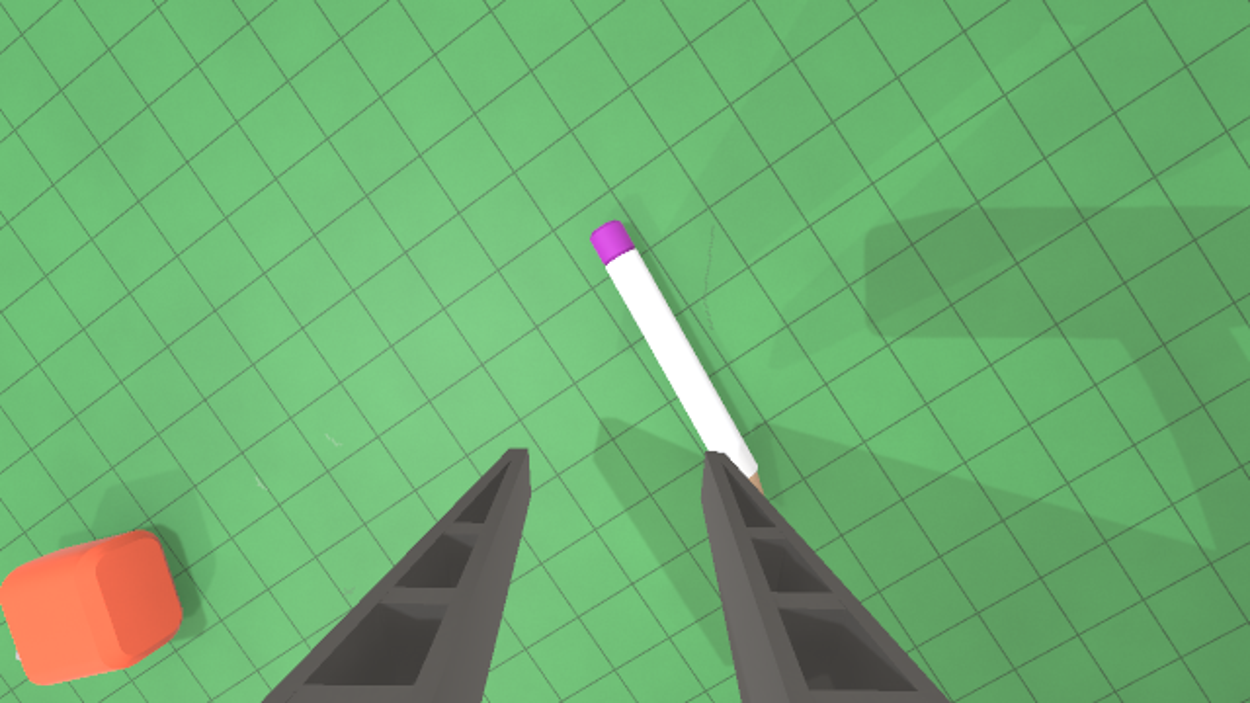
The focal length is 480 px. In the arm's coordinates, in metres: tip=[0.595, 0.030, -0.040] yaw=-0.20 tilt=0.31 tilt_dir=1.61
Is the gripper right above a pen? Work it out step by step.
Pen: pixel (670, 346)
Spot straight below the gripper: (625, 438)
Error right in the picture ≈ 0.012 m
Error up in the picture ≈ 0.029 m
Picture right, in the arm's axes = (cos(yaw), sin(yaw)) = (cos(-0.20), sin(-0.20)) = (0.980, -0.199)
Picture up, in the arm's axes = (-sin(yaw), cos(yaw)) = (0.199, 0.980)
Move = error right × picture right + error up × picture up = 0.012 × (0.980, -0.199) + 0.029 × (0.199, 0.980) = (0.018, 0.026) m
Goal = tip + move = (0.595, 0.030) + (0.018, 0.026) = (0.613, 0.056) m
Distance to move = √(0.018² + 0.026²) = 0.032 m
Lined up (within 0.02 m)? 0.032 ≥ 0.02, so no
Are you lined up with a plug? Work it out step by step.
Plug: pixel (90, 608)
Spot straight below the gripper: (625, 438)
Error right in the picture ≈ -0.148 m
Error up in the picture ≈ -0.048 m
Picture right, in the arm's axes = (cos(yaw), sin(yaw)) = (cos(-0.20), sin(-0.20)) = (0.980, -0.199)
Picture up, in the arm's axes = (-sin(yaw), cos(yaw)) = (0.199, 0.980)
Move = error right × picture right + error up × picture up = -0.148 × (0.980, -0.199) + (-0.048) × (0.199, 0.980) = (-0.155, -0.018) m
Goal = tip + move = (0.595, 0.030) + (-0.155, -0.018) = (0.440, 0.012) m
Distance to move = √((-0.155)² + (-0.018)²) = 0.156 m
Lined up (within 0.02 m)? 0.156 ≥ 0.02, so no
